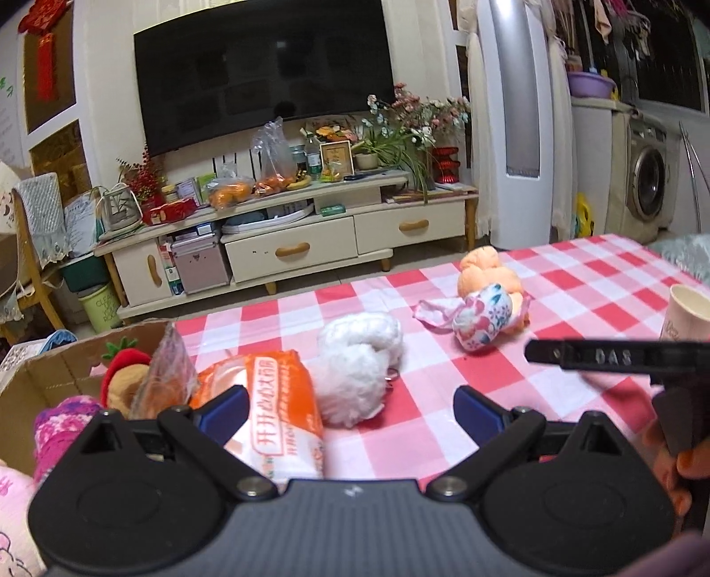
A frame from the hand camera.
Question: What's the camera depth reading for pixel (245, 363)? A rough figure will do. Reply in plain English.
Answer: The estimated depth of pixel (245, 363) from the camera is 209 millimeters.

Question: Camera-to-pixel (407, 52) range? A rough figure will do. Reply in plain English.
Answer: Pixel (407, 52) appears at a camera distance of 1179 millimeters.

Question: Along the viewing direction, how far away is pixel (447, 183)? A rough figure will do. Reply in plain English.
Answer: The z-distance from the camera to pixel (447, 183) is 1412 millimeters.

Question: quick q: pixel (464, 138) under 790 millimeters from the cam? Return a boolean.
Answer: False

